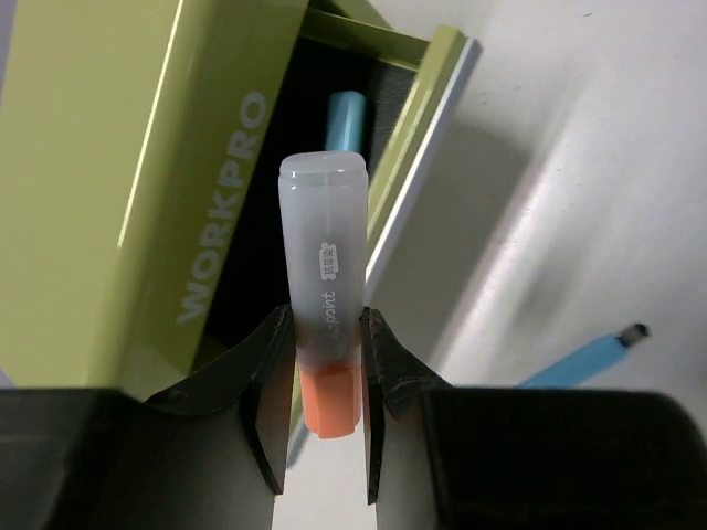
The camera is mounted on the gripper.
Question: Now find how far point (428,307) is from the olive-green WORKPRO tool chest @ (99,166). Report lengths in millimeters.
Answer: 240 mm

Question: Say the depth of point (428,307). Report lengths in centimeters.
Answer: 34.0 cm

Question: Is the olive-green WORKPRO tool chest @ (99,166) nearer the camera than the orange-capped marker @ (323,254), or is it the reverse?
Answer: the orange-capped marker

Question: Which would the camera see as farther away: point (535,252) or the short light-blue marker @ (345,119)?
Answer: point (535,252)

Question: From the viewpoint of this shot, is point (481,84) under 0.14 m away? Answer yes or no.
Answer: no

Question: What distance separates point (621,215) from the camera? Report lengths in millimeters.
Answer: 274 mm

